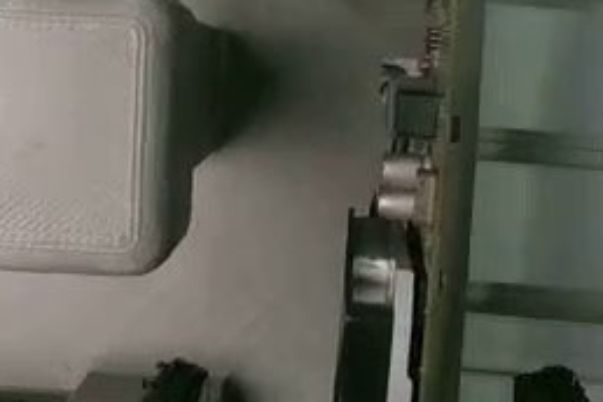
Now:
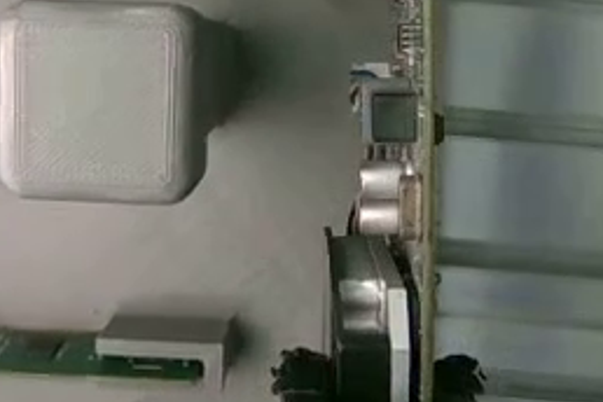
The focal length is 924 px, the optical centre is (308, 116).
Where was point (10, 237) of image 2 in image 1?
out of view
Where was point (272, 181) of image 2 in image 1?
[273, 212]
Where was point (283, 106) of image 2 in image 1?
[287, 124]
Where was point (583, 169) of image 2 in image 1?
out of view
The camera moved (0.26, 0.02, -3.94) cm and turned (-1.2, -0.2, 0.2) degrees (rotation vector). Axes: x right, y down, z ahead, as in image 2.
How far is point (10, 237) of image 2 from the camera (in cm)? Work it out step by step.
In image 1: out of view, so can't triangulate
Depth ≈ 27.5 cm
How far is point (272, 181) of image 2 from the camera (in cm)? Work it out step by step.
In image 1: (273, 212)
Lens distortion: small
Without the rotation = (273, 212) rotated by (1.2, 0.2, -0.2) degrees = (277, 193)
Parallax in y = 193 - 181 = 12 px
Pixels from centre = 193 - 116 = 77 px
Depth = (focal length × move down - pixels from centre × move ahead) / parallax = (924 × 0.02 - 77 × (-3.94)) / 12 = (18.48 - (-303.38)) / 12 = 321.86 / 12 = 26.8 cm
